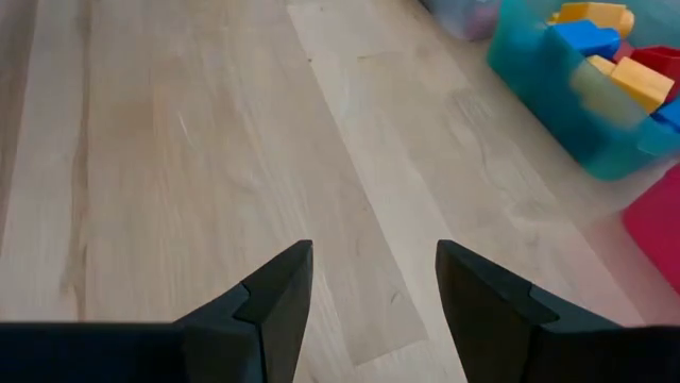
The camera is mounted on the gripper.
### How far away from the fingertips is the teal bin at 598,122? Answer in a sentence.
Measured from the fingertips, the teal bin is 24.3 centimeters away.

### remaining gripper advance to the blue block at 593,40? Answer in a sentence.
Projected onto the approach axis, the distance from the fingertips to the blue block at 593,40 comes to 19.3 centimeters.

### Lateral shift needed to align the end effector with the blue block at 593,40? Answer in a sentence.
The off-center distance of the blue block at 593,40 from the gripper centerline is 18.3 centimeters to the right.

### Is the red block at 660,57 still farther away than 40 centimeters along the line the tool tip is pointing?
No.

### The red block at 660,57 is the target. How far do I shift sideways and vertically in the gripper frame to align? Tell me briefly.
You'd move 23.4 centimeters to the right and 6.1 centimeters up.

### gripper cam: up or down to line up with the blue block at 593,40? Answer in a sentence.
In my own camera frame, to point at the blue block at 593,40 I have to go up.

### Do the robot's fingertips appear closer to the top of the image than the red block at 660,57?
No.

